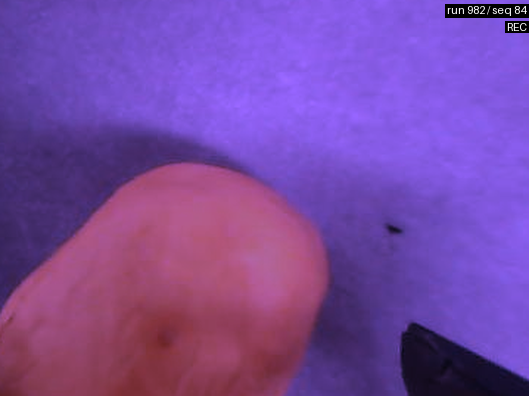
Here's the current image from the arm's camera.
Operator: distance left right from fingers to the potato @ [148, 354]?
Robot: Left by 0.6 centimeters
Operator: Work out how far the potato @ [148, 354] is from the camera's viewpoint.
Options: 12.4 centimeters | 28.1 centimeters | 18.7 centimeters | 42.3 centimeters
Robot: 12.4 centimeters
